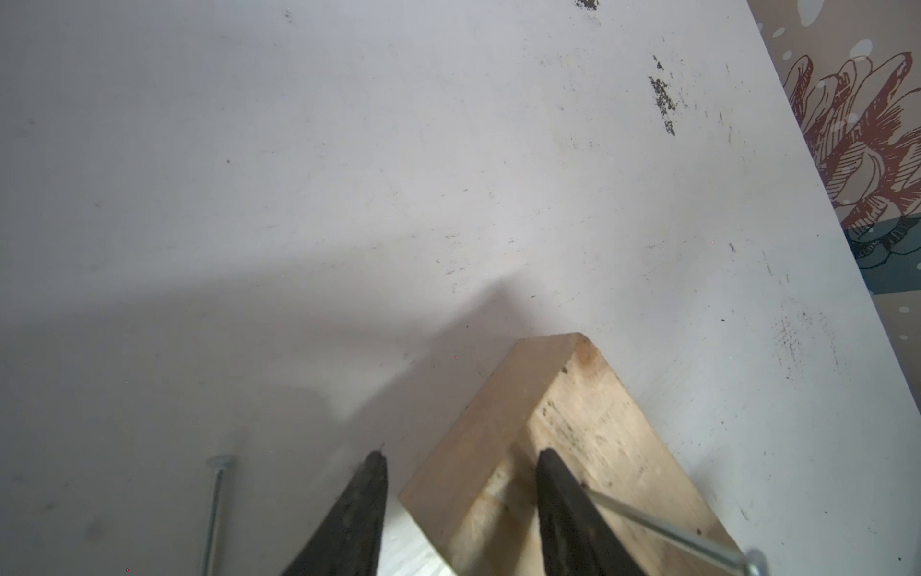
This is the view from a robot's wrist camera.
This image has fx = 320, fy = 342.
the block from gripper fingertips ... 35 mm
